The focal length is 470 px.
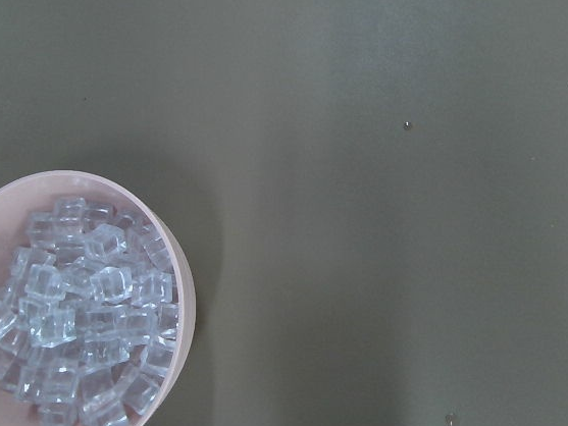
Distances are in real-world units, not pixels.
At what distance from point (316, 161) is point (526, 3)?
214mm

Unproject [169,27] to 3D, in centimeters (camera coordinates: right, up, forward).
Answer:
(-10.9, 17.8, 44.6)

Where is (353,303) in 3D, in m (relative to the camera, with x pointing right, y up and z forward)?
(0.055, -0.072, 0.376)

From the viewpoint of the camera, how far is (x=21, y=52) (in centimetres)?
47.8

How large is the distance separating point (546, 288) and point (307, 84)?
0.817ft

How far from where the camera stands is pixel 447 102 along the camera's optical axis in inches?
15.08

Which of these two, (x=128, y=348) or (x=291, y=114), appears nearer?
(x=128, y=348)

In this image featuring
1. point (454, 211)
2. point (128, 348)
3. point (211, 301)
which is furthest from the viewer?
point (211, 301)

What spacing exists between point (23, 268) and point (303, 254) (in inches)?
8.71

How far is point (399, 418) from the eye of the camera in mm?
357

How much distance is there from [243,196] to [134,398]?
0.582 feet

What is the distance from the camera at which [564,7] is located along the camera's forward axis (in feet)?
1.228

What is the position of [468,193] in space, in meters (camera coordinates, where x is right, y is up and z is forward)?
(0.145, 0.016, 0.370)

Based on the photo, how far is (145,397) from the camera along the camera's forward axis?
0.334 metres

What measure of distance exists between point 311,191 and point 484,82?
0.165 m

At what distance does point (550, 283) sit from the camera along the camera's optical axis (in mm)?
349

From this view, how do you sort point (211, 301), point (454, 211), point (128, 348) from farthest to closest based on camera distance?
point (211, 301), point (454, 211), point (128, 348)

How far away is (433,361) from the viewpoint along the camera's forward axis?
0.358 meters

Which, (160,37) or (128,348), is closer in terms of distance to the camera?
(128,348)

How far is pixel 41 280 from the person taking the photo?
360 mm

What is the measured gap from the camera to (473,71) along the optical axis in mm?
382

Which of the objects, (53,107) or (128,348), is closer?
(128,348)

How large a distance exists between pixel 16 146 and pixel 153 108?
0.148 m
